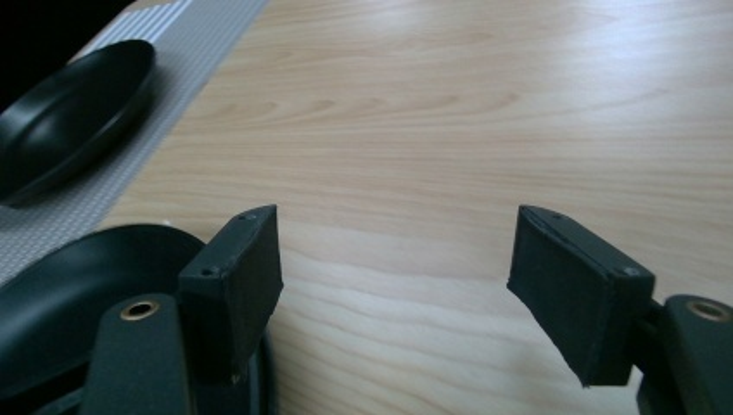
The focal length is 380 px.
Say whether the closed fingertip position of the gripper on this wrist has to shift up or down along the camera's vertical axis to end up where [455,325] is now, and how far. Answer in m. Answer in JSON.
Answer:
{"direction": "down", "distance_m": 0.041}

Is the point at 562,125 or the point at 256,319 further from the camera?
the point at 562,125

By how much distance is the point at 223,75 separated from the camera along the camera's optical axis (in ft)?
1.101

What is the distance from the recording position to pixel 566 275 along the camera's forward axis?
7.8 cm

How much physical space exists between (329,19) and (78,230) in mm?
260

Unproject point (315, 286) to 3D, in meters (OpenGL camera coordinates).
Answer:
(-0.024, -0.038, -0.181)

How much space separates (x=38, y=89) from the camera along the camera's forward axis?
1.325 feet

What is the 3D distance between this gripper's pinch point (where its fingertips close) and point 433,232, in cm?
6.8

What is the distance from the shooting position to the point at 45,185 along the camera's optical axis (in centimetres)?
29.1

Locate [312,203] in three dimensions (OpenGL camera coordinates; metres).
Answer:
(-0.030, 0.002, -0.212)

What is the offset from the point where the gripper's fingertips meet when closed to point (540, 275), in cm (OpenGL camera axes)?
(3.2, -1.0, 2.4)

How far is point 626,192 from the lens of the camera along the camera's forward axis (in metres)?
0.155

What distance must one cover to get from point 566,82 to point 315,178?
0.482 feet

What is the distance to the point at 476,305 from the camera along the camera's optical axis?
151 millimetres

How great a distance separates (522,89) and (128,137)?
0.320m

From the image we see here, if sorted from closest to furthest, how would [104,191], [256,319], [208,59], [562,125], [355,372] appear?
[256,319], [355,372], [562,125], [104,191], [208,59]

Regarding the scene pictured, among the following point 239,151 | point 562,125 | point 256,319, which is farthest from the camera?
point 239,151

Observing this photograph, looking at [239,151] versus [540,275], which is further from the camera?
[239,151]

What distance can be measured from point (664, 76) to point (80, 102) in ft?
1.626

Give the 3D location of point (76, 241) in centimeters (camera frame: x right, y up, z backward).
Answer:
(-15.7, -1.9, -20.3)

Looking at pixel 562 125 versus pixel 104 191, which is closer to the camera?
pixel 562 125

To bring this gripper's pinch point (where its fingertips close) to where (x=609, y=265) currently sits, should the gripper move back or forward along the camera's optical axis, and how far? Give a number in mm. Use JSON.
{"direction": "back", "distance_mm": 43}

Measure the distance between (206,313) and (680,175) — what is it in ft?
0.592

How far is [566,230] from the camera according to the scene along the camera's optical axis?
8.3 cm

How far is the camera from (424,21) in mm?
276

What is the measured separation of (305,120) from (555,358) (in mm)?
201

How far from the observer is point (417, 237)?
17.7 cm
